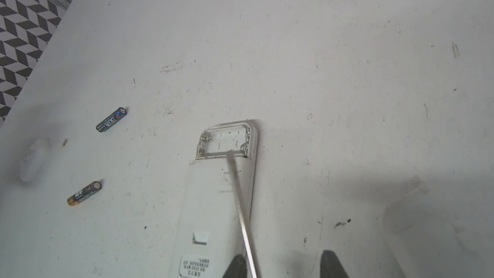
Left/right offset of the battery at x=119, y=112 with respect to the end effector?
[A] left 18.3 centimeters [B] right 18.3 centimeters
A
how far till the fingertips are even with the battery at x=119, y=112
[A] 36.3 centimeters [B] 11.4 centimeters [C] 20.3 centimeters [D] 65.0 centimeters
C
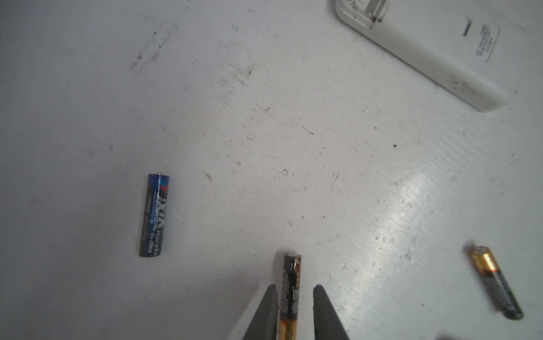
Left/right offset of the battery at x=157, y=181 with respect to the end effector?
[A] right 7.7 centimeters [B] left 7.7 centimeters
B
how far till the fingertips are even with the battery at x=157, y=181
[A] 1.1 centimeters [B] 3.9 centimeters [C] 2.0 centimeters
B
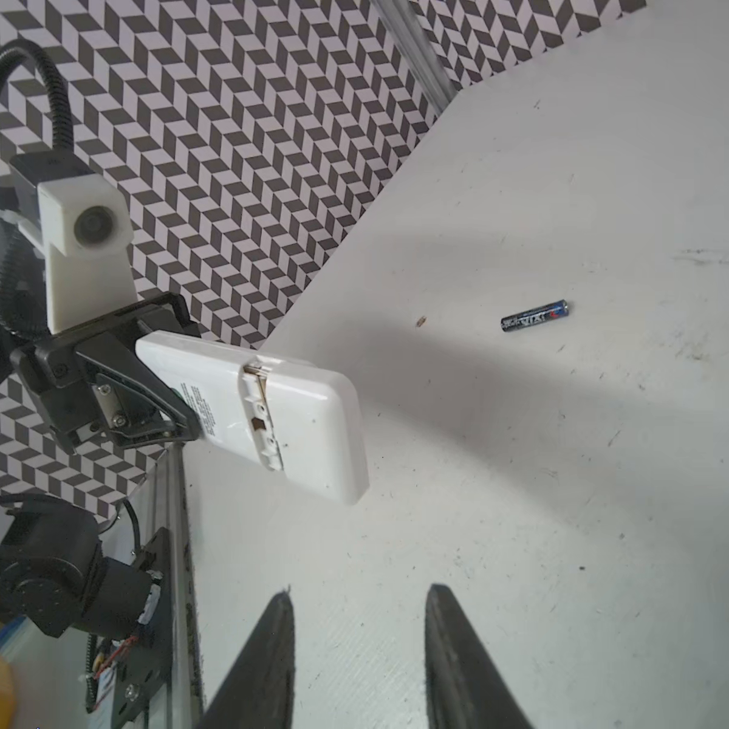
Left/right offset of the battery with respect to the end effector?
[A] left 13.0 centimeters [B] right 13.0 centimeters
B
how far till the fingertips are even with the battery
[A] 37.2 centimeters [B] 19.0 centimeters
B
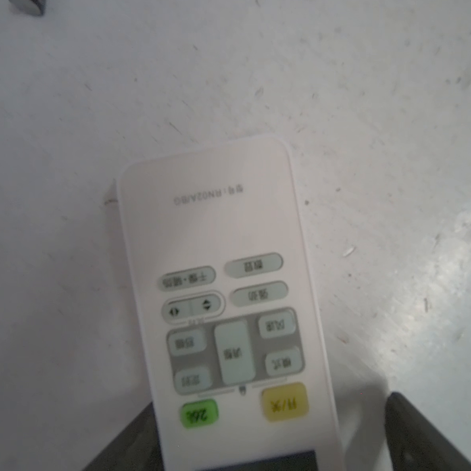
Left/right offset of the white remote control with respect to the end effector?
left 1.1 centimeters
